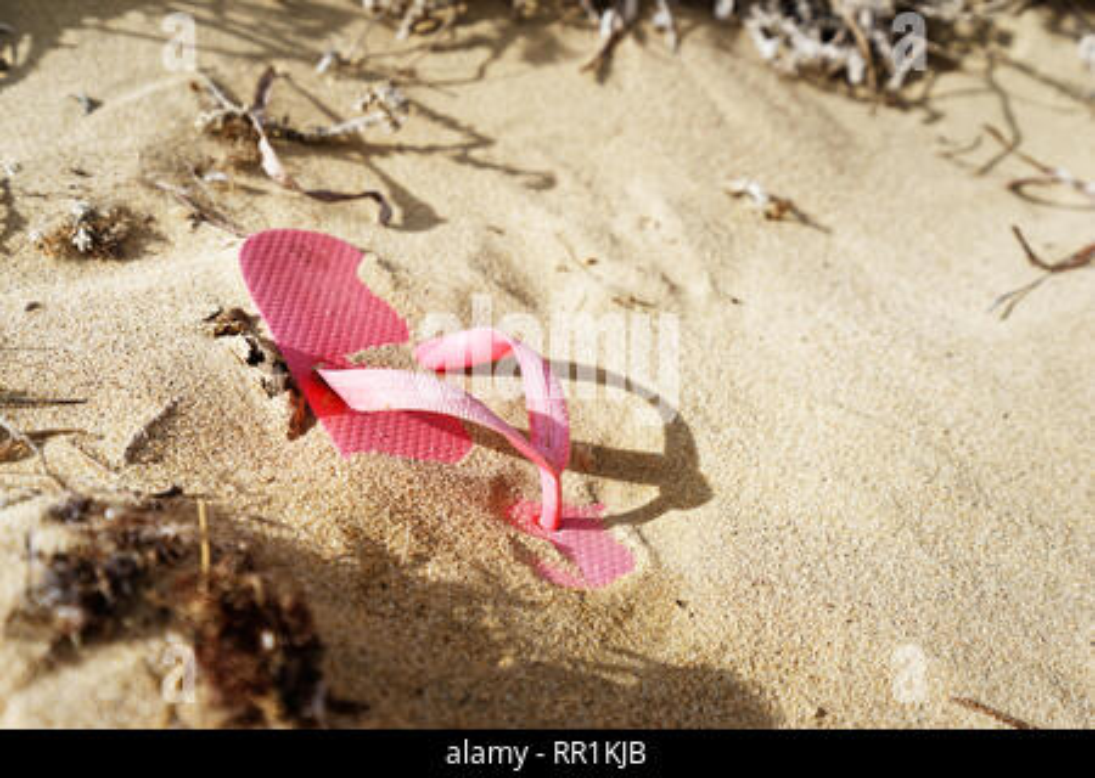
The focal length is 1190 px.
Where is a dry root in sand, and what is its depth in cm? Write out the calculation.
Location: (268, 130)
Endpoints: (198, 120), (395, 127)
Span in pixels = √((395 − 198)² + (127 − 120)²) = 197 px
Physical span ≈ 10.4 cm
Depth = focal length × physical span / span in pixels = 1190 × 10.4 / 197 = 62.8 cm
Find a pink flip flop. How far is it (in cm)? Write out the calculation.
Location: (417, 399)
Endpoints: (242, 249), (631, 560)
Span in pixels = √((631 − 242)² + (560 − 249)²) = 498 px
Physical span ≈ 22.1 cm
Depth = focal length × physical span / span in pixels = 1190 × 22.1 / 498 = 52.8 cm
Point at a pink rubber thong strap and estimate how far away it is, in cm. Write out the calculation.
Location: (473, 409)
Endpoints: (317, 370), (568, 438)
Span in pixels = √((568 − 317)² + (438 − 370)²) = 260 px
Physical span ≈ 11.2 cm
Depth = focal length × physical span / span in pixels = 1190 × 11.2 / 260 = 51.3 cm
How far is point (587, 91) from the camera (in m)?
0.722
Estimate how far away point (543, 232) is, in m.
0.640
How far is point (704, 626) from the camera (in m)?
0.483
